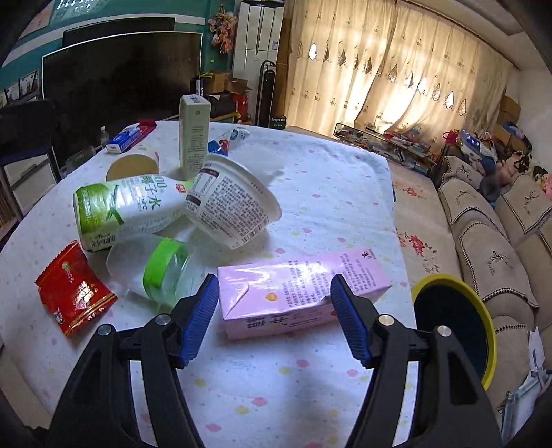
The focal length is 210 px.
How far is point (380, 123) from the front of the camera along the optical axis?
2.227m

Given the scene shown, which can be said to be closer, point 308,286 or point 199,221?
point 308,286

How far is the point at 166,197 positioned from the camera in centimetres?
17.4

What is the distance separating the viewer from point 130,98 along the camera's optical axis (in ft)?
3.801

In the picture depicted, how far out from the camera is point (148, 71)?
1.154 metres

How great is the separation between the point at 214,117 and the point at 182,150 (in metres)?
1.864

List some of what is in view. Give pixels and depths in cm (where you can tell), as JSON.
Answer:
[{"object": "yellow-rimmed bin", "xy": [459, 331]}, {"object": "pink carton", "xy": [297, 293], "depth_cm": 12.9}, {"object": "worktop", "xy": [328, 193], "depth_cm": 30.7}]

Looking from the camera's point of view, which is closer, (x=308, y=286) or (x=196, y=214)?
(x=308, y=286)

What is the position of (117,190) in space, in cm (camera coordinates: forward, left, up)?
(14.1, 13.3, 3.0)

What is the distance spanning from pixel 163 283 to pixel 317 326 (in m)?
0.124

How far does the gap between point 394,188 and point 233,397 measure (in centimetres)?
180.1

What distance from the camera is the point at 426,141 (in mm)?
2020

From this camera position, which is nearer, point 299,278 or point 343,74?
point 299,278

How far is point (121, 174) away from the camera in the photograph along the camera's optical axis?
213 millimetres

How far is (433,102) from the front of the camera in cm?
169.4

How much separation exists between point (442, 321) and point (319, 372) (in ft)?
1.081

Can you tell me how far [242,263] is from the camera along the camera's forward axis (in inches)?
7.82

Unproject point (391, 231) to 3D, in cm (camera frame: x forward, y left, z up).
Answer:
(26.2, -16.2, -0.8)
